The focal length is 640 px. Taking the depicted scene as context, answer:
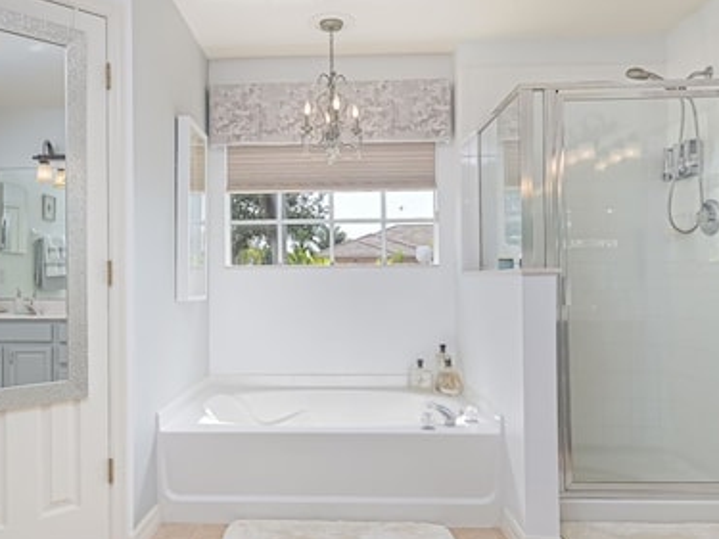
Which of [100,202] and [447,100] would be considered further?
[447,100]

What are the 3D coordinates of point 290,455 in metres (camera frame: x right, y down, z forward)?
(-0.31, 0.83, 2.84)

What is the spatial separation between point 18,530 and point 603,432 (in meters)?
2.43

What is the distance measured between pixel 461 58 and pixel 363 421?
2.21 m

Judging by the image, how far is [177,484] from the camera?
112 inches

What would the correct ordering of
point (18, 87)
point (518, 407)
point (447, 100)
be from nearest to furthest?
point (18, 87) < point (518, 407) < point (447, 100)

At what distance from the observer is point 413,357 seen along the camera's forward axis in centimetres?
404

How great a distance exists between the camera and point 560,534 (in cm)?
274

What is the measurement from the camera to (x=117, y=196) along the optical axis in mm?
2390

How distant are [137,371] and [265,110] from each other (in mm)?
2004

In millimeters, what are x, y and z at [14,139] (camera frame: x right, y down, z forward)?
(-1199, -452, 2141)

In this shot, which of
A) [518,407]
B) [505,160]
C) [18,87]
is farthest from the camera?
[505,160]

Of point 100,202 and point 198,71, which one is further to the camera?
point 198,71

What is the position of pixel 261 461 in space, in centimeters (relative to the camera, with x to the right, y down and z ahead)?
(-44, 86, 284)

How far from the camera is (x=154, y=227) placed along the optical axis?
2.81 meters

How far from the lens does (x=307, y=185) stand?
404 centimetres

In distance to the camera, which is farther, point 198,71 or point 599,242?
point 198,71

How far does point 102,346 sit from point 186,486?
853 mm

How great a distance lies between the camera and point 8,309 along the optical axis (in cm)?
211

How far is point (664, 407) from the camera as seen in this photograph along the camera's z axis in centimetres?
302

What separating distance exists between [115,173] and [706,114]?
2.58m

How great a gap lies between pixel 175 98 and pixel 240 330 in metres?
1.50

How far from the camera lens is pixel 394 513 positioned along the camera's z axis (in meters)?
2.84
